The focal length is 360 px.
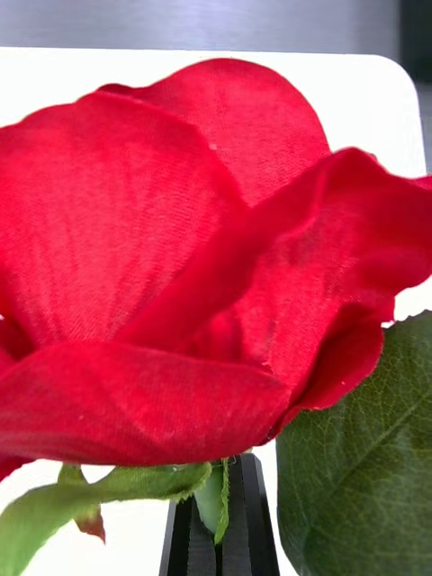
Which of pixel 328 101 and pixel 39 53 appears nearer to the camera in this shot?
pixel 39 53

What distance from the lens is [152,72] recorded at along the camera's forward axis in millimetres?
333

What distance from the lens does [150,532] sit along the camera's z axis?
32.1cm

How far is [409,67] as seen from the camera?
0.419 meters

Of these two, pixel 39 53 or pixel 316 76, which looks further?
pixel 316 76

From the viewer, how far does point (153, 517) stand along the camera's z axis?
0.322 meters

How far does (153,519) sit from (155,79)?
0.410 m

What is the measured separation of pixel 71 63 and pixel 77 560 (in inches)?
17.36

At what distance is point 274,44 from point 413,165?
20.8cm

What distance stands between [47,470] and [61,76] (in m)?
0.340

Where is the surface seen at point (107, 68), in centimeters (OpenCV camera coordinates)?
(-9.6, -20.3, 32.3)

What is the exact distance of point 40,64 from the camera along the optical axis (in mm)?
309

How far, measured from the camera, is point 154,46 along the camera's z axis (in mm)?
353

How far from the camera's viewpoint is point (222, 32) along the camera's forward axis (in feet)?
1.221

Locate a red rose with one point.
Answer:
(181, 270)

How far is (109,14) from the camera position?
345 mm

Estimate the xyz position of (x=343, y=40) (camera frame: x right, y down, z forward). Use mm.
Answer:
(152, -286, 403)

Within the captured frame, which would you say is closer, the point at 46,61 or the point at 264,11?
the point at 46,61
